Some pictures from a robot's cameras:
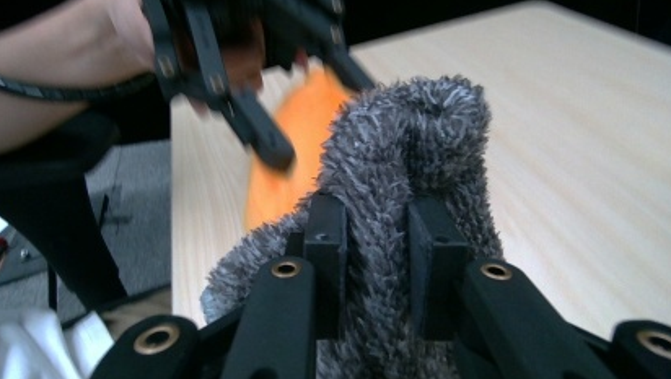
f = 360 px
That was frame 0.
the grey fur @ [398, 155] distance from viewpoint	8.1 centimeters
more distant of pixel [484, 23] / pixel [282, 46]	pixel [484, 23]
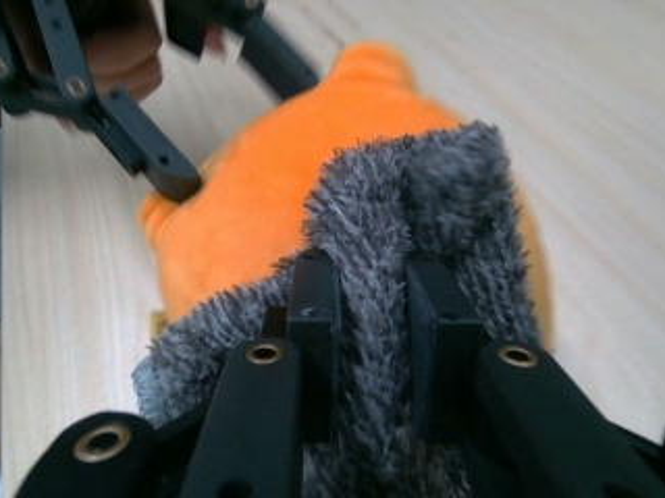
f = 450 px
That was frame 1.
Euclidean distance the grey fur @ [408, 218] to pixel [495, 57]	29.9 centimeters
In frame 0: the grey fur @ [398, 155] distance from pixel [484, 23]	57.2 centimeters
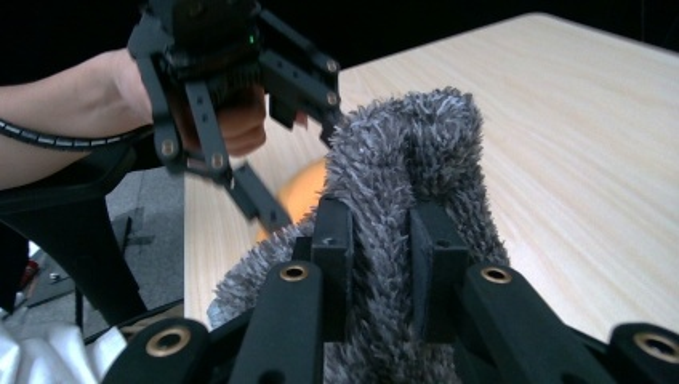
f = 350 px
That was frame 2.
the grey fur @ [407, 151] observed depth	8.2 centimeters
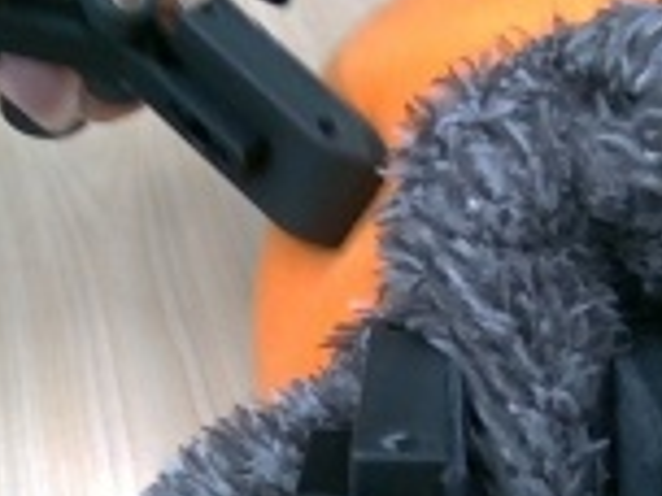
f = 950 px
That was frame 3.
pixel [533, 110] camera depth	8.6 centimeters
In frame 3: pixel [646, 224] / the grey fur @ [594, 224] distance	0.5 centimeters
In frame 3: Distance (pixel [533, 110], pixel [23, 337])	25.0 centimeters
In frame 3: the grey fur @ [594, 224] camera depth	8.4 centimeters
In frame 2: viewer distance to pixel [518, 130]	36.4 centimeters
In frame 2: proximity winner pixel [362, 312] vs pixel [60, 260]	pixel [362, 312]
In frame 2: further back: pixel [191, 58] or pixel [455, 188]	pixel [191, 58]
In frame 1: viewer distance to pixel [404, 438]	7.7 centimeters
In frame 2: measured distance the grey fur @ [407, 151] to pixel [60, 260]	51.1 centimeters
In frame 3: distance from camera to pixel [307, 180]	14.1 centimeters
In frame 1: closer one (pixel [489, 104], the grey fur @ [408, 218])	the grey fur @ [408, 218]
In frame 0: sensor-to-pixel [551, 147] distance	33.4 centimeters
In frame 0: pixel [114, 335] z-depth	33.0 centimeters
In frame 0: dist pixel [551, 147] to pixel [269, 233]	33.1 centimeters
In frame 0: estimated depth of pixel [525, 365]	4.6 centimeters
